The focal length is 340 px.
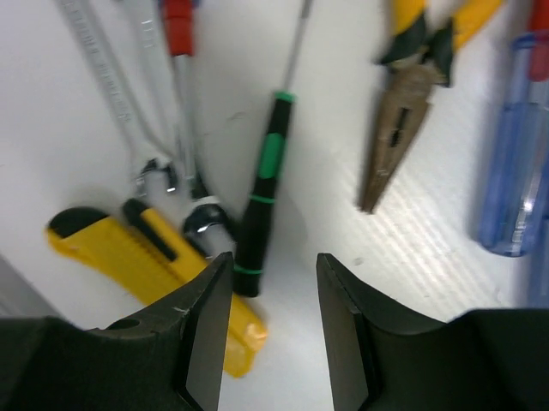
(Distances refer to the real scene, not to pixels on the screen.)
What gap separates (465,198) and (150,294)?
6.36 inches

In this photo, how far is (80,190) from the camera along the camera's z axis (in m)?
0.17

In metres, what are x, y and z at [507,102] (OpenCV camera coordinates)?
(0.103, -0.047, 0.150)

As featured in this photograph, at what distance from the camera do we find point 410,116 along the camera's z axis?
0.14 meters

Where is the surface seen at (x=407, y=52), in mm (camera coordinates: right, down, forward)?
(54, -65, 139)

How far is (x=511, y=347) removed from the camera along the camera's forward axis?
0.106ft

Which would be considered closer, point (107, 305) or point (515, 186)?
point (515, 186)

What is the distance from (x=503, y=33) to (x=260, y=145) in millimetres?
117

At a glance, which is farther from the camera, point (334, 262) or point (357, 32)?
point (357, 32)

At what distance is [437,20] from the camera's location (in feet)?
0.48

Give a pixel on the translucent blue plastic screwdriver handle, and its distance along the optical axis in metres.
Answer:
(515,145), 0.148 metres

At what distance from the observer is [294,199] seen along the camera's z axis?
0.17 meters

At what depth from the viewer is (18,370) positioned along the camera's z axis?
31 millimetres

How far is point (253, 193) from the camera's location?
15.7 cm

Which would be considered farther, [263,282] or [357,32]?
[263,282]

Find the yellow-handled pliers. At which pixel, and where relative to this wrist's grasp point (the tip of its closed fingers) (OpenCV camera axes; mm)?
(399, 120), offset (54, -61, -3)

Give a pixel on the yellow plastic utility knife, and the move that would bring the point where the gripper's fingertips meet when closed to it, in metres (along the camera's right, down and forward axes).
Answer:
[150, 248], offset (-0.062, -0.003, 0.020)

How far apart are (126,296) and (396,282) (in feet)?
0.47

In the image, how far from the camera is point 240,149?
0.16m

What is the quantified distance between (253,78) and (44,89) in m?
0.10
